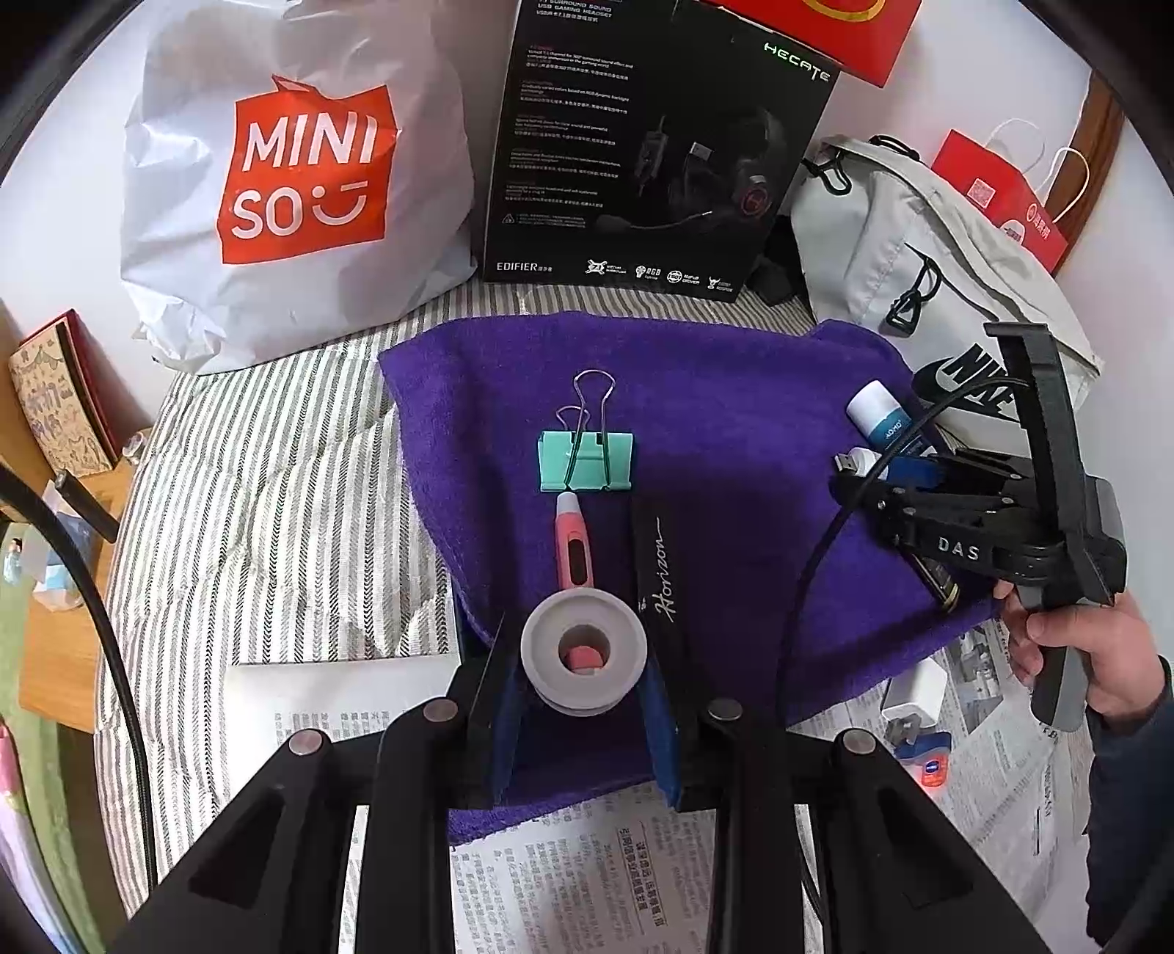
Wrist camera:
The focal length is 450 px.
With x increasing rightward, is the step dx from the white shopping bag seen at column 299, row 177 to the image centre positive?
yes
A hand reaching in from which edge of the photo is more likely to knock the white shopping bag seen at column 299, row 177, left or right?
left
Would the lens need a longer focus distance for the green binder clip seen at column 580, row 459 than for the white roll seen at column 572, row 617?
yes
